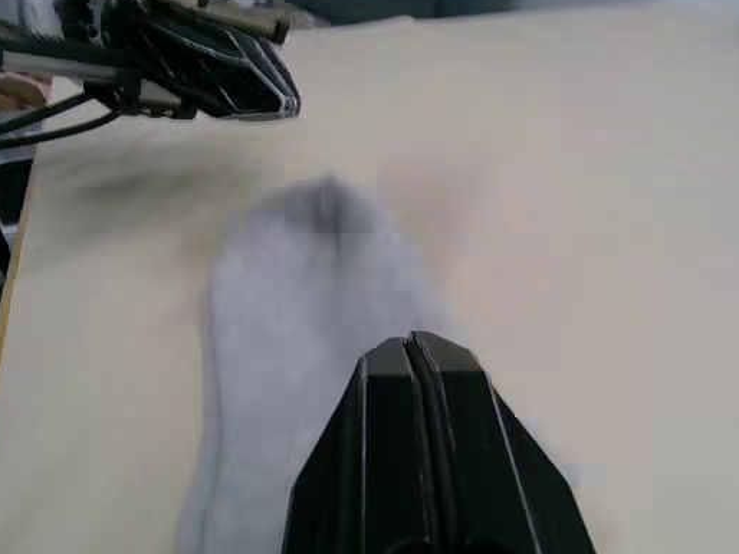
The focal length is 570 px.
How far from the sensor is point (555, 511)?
0.198 feet

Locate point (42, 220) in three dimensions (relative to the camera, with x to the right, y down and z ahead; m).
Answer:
(-0.161, -0.027, 0.279)

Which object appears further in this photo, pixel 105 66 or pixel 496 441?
pixel 105 66

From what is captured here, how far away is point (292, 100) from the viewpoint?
0.713 feet

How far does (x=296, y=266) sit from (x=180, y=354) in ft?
0.17

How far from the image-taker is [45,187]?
1.022 ft

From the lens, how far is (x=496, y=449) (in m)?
0.07

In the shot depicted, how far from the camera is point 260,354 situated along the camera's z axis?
0.589ft

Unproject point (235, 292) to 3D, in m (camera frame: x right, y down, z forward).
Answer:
(-0.048, 0.006, 0.203)

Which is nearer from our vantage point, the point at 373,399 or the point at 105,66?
the point at 373,399

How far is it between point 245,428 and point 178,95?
13.8 centimetres

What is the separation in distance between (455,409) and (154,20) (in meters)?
0.20

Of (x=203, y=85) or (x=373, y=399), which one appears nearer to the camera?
(x=373, y=399)

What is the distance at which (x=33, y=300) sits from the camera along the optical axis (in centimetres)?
22.6

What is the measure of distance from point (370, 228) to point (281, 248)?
0.04 meters

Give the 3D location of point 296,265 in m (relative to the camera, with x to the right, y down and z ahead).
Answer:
(-0.027, -0.004, 0.211)

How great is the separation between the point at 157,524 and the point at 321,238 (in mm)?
116

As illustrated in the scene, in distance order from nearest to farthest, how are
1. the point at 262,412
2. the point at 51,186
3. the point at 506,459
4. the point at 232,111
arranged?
the point at 506,459 → the point at 262,412 → the point at 232,111 → the point at 51,186

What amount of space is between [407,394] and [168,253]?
0.641 feet

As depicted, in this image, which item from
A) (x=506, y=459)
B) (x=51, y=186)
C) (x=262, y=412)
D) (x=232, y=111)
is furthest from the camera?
(x=51, y=186)

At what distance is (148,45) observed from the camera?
0.21 m

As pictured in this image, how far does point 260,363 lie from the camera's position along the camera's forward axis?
177 millimetres

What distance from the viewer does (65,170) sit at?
330mm
